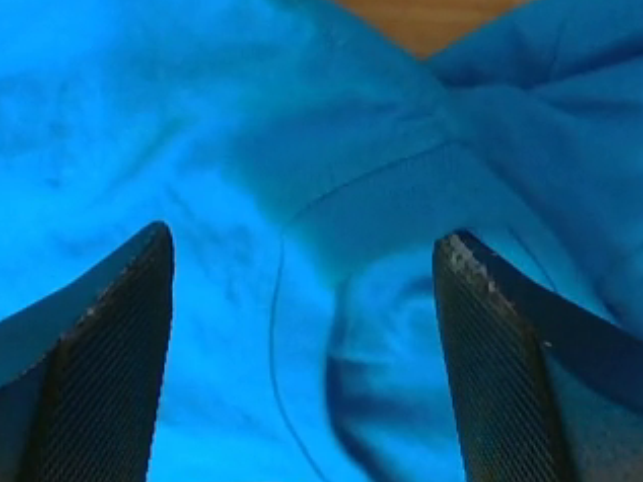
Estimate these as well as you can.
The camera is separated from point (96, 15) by 16.3 cm.
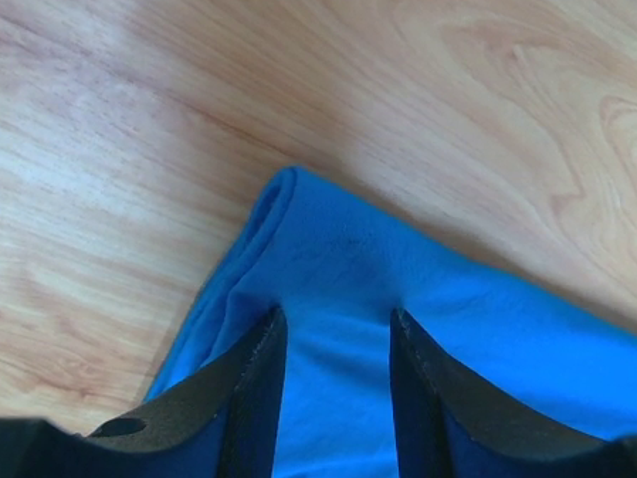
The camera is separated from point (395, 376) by 13.1 cm.
